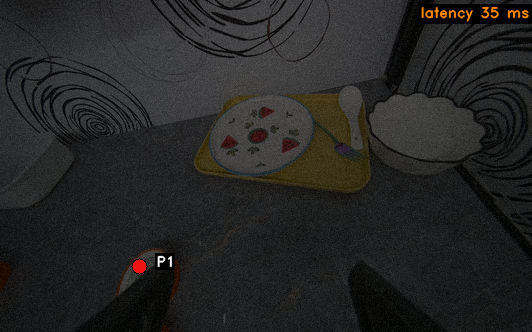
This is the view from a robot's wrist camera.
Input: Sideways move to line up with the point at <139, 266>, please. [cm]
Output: Something like 16.4 centimetres left.
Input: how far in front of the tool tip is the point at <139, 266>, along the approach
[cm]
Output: It's 10.3 centimetres.
